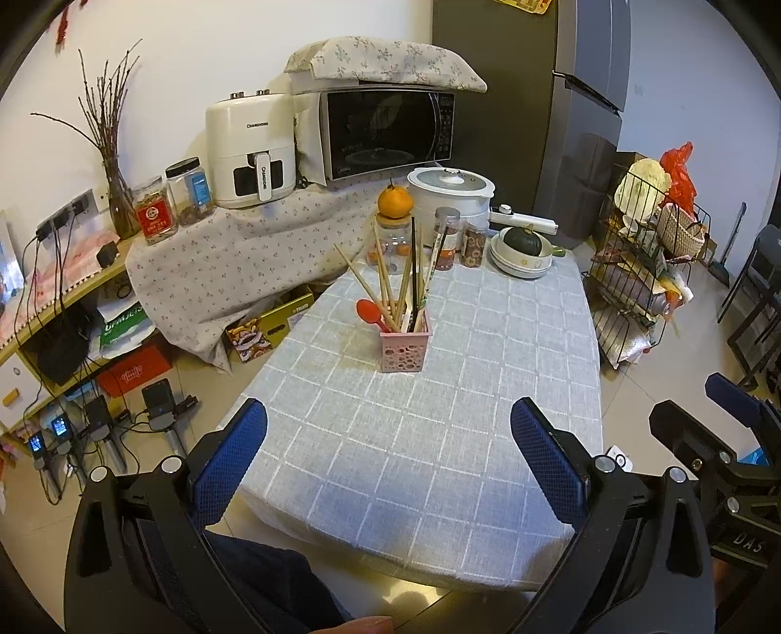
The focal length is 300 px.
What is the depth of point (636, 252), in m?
0.61
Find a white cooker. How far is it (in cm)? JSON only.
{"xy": [435, 188], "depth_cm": 67.8}
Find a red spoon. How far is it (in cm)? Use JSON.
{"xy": [367, 309], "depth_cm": 38.8}
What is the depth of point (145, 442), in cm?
58.3
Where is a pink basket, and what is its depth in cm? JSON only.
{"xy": [402, 348], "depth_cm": 46.8}
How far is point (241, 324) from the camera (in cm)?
76.2
